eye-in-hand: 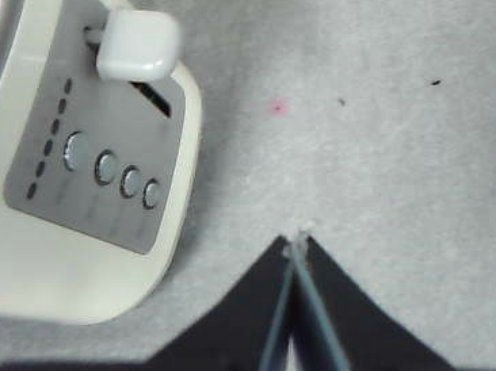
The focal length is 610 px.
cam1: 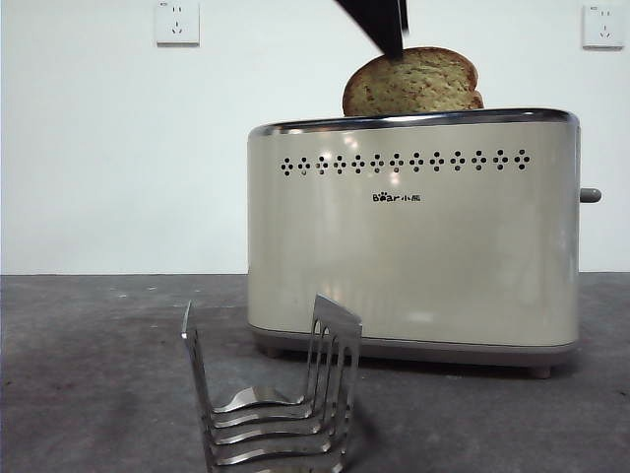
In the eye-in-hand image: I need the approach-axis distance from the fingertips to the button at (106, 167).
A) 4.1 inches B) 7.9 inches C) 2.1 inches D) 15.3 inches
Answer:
A)
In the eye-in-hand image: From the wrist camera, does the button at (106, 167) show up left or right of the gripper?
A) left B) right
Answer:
A)
